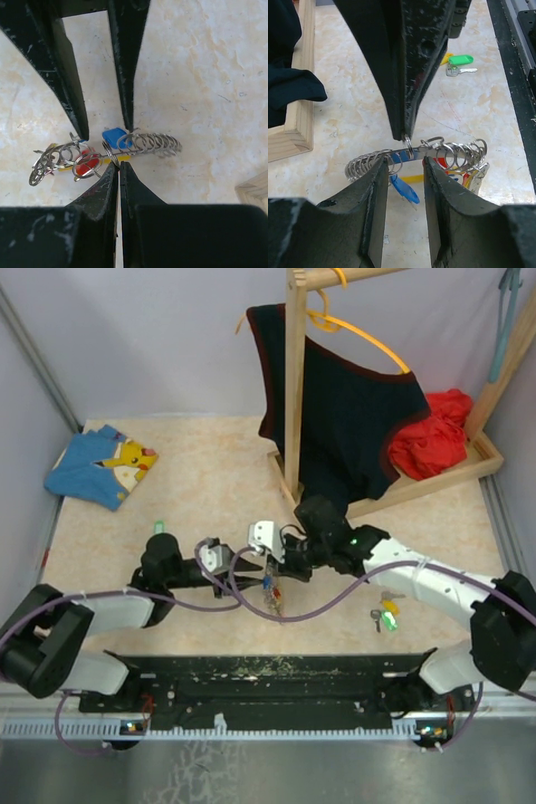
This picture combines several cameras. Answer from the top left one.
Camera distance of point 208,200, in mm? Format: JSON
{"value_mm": 279}
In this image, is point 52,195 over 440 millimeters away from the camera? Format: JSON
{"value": false}
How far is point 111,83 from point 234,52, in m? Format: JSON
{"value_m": 0.16}
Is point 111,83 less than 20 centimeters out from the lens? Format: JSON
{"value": false}
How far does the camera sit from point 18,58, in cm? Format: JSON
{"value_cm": 25}
